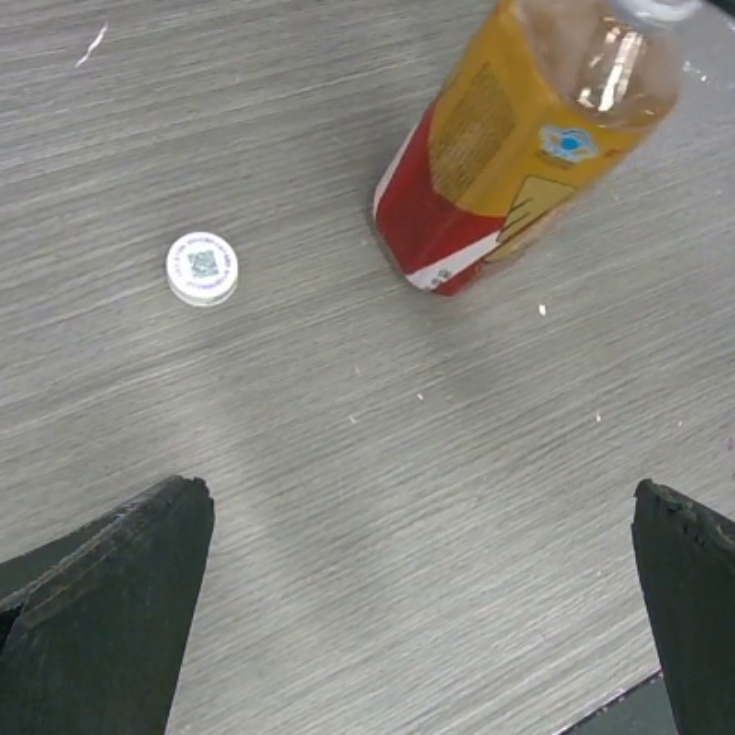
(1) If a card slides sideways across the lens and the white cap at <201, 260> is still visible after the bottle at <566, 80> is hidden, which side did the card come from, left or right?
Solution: right
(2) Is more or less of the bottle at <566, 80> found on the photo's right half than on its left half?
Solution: more
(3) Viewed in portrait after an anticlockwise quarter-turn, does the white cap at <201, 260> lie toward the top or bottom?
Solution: bottom
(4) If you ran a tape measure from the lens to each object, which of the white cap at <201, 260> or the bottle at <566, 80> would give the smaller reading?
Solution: the bottle
